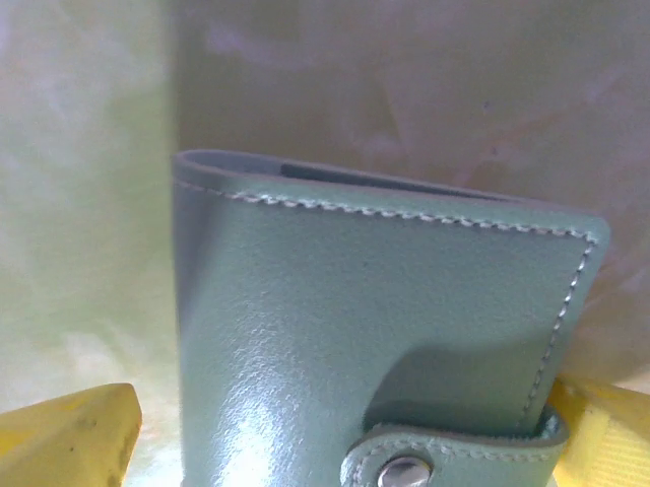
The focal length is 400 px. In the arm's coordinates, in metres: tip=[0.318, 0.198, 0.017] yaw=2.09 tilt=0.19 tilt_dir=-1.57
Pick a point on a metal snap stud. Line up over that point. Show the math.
Metal snap stud: at (404, 471)
Where the gripper would land: (335, 398)
Offset right in the picture ≈ 0.016 m
Offset up in the picture ≈ 0.002 m
Picture right, in the arm's axes = (cos(yaw), sin(yaw)) = (cos(2.09), sin(2.09)) = (-0.496, 0.868)
Picture up, in the arm's axes = (-sin(yaw), cos(yaw)) = (-0.868, -0.496)
Move = offset right × picture right + offset up × picture up = 0.016 × (-0.496, 0.868) + 0.002 × (-0.868, -0.496) = (-0.010, 0.013) m
Goal = tip + move = (0.318, 0.198) + (-0.010, 0.013) = (0.308, 0.211) m
Length of the move = √((-0.010)² + 0.013²) = 0.016 m
Lined up before moving (within 0.02 m)? 0.016 < 0.02, so yes
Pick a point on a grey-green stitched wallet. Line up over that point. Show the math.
Grey-green stitched wallet: at (367, 326)
Where the gripper would land: (335, 398)
Offset right in the picture ≈ 0.009 m
Offset up in the picture ≈ 0.030 m
Picture right, in the arm's axes = (cos(yaw), sin(yaw)) = (cos(2.09), sin(2.09)) = (-0.496, 0.868)
Picture up, in the arm's axes = (-sin(yaw), cos(yaw)) = (-0.868, -0.496)
Move = offset right × picture right + offset up × picture up = 0.009 × (-0.496, 0.868) + 0.030 × (-0.868, -0.496) = (-0.031, -0.007) m
Goal = tip + move = (0.318, 0.198) + (-0.031, -0.007) = (0.287, 0.191) m
Length of the move = √((-0.031)² + (-0.007)²) = 0.032 m
Lined up before moving (within 0.02 m)? 0.032 ≥ 0.02, so no
